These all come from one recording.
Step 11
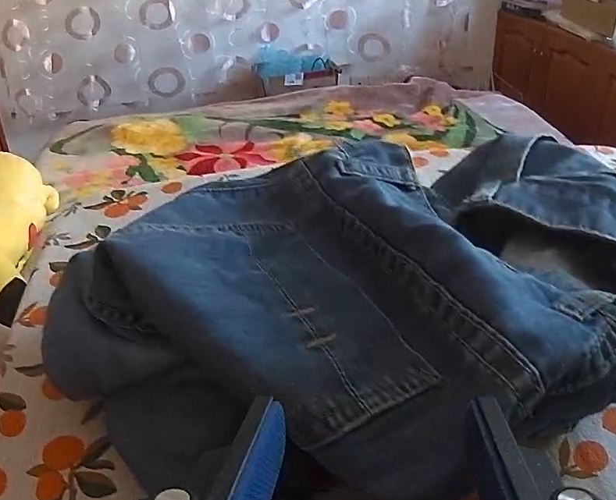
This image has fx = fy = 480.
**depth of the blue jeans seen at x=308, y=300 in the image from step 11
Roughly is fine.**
20cm.

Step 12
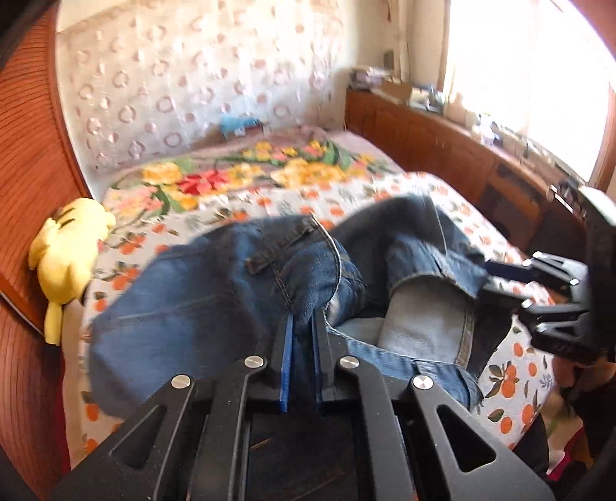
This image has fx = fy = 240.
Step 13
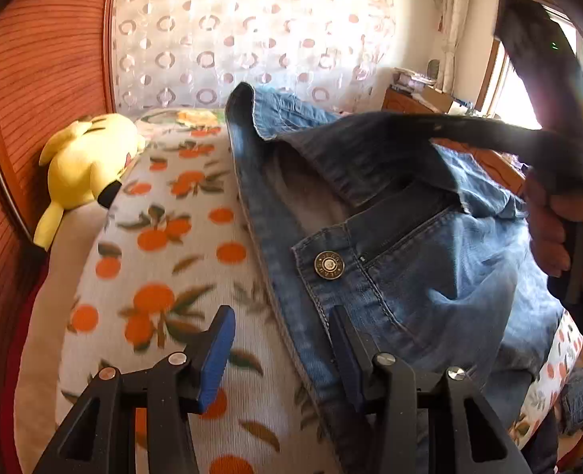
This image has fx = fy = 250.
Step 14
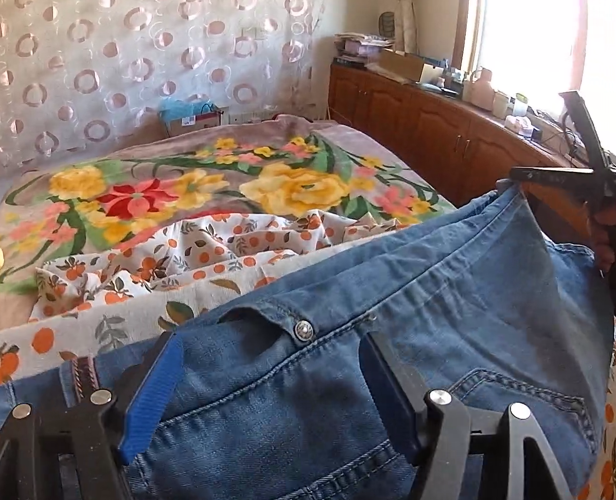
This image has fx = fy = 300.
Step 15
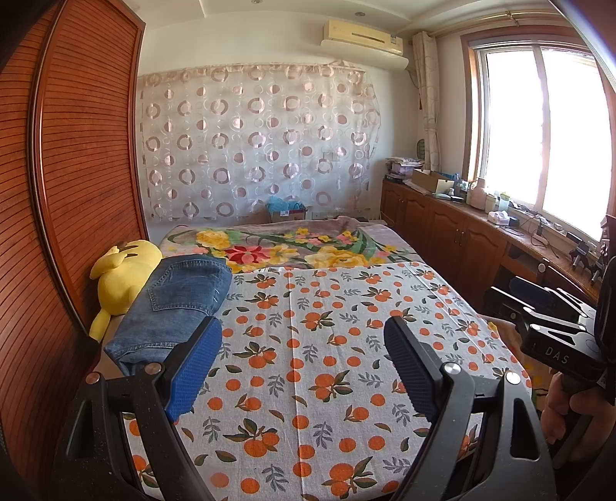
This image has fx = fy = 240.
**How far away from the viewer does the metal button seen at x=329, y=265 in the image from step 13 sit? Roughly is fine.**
15cm.

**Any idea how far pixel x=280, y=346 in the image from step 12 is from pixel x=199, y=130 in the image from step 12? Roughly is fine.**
194cm.

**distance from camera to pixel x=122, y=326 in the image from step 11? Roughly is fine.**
21cm.

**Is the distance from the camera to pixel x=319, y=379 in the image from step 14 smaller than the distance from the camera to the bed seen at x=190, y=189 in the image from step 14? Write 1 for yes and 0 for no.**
1

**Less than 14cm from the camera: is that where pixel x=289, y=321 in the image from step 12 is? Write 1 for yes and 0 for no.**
1

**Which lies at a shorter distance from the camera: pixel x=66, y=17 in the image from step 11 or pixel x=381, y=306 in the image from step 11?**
Pixel x=381, y=306 in the image from step 11.

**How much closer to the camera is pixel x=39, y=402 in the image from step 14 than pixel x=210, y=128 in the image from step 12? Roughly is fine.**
148cm.

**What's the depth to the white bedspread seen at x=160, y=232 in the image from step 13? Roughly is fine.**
16cm.

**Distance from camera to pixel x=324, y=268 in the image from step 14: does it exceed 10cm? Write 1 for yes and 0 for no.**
1

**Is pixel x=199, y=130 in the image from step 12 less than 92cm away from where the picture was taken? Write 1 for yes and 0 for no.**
0

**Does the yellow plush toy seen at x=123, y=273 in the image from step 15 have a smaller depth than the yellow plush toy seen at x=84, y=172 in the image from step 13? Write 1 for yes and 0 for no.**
0

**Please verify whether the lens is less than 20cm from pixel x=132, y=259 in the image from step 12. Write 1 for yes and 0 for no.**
0

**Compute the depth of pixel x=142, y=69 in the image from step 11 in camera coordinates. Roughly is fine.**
183cm.

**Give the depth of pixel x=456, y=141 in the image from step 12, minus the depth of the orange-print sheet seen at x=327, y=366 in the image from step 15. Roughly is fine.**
73cm.

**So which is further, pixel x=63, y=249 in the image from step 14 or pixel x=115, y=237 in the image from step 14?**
Pixel x=115, y=237 in the image from step 14.

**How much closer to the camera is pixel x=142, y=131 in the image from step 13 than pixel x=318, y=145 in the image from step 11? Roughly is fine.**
34cm.

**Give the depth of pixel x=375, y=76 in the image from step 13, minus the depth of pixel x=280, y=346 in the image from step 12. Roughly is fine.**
160cm.

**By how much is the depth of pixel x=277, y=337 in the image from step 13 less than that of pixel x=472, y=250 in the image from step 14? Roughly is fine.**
9cm.

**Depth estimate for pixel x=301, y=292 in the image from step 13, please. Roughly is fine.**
14cm.

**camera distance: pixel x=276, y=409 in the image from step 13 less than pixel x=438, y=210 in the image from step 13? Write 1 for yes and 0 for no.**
1

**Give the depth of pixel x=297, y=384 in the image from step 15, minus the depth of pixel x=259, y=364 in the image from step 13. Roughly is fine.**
17cm.

